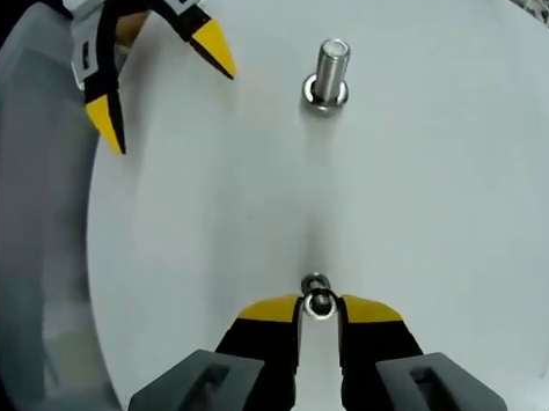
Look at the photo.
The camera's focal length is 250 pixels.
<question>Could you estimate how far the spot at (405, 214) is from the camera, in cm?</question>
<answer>about 17.1 cm</answer>
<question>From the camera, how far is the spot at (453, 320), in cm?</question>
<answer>about 15.6 cm</answer>
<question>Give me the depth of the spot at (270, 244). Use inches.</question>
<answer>about 7.0 in</answer>
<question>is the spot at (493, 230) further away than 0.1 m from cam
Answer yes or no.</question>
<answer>yes</answer>
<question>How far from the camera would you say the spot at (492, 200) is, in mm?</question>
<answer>about 164 mm</answer>
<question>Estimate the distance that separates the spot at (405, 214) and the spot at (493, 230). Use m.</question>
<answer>about 0.103 m</answer>
